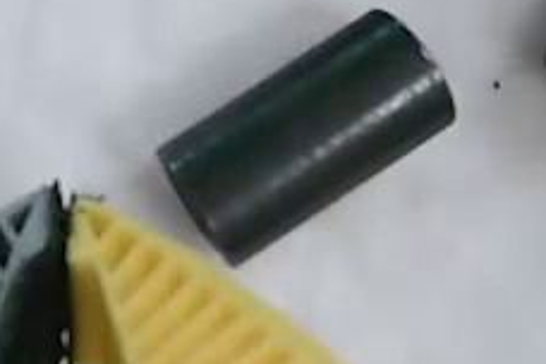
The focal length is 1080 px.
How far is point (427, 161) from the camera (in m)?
0.146
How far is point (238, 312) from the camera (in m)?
0.109
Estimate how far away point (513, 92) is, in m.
0.146
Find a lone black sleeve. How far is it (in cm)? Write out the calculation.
Pixel: (305, 132)
Endpoints: (187, 213), (427, 56)
Span in pixels = sqrt((427 - 187)^2 + (213 - 56)^2) = 287 px
Physical span ≈ 3.7 cm
Depth = focal length * physical span / span in pixels = 1080 * 3.7 / 287 = 13.9 cm
